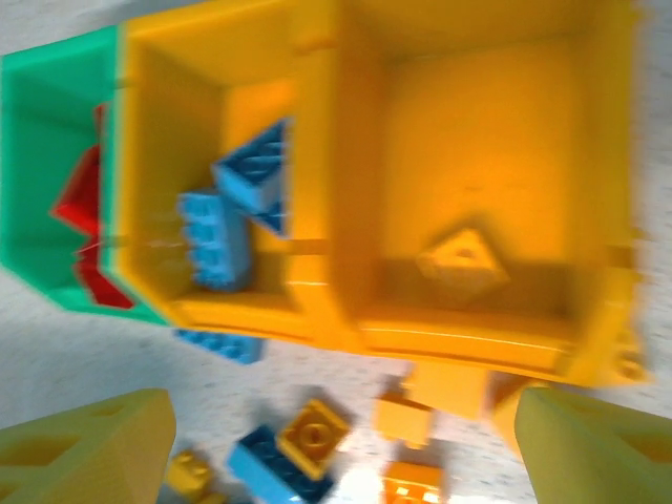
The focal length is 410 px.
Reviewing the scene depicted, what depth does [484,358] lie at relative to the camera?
19.3cm

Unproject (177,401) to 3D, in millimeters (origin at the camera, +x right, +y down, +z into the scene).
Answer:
(-123, 112, 315)

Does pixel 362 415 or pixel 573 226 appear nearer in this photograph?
pixel 573 226

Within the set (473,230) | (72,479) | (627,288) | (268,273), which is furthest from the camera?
(268,273)

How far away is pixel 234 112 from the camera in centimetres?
28.7

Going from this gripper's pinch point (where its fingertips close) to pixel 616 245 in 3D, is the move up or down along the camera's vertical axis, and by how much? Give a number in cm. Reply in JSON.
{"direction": "up", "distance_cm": 3.8}

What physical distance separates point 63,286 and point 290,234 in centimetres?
22.7

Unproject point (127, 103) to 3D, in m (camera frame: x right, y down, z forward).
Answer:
(-0.116, -0.084, 0.225)

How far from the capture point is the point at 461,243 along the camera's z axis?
217mm

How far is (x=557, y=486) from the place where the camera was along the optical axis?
78mm

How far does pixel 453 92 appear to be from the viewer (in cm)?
22.8

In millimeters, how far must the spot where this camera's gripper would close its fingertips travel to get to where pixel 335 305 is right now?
96

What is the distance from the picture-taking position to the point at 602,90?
0.14m

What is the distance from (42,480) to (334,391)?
8.46 inches

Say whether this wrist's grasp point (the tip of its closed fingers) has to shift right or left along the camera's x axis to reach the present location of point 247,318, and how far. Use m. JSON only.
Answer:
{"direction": "left", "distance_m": 0.054}

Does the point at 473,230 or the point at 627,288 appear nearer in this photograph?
the point at 627,288

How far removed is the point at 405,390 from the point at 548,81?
0.606 feet

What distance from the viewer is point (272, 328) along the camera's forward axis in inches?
9.34

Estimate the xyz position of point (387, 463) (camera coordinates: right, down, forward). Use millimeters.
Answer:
(30, 125, 246)

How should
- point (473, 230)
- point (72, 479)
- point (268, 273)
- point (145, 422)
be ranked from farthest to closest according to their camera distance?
point (268, 273), point (473, 230), point (145, 422), point (72, 479)

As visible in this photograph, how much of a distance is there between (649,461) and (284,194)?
0.677ft

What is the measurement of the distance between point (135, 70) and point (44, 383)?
1.047 ft

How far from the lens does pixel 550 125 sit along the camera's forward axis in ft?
0.68

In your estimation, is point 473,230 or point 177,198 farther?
point 177,198

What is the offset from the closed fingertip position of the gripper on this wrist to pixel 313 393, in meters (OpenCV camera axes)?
(-0.017, 0.055, 0.174)

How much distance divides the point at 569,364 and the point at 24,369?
0.47m

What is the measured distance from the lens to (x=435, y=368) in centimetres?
22.0
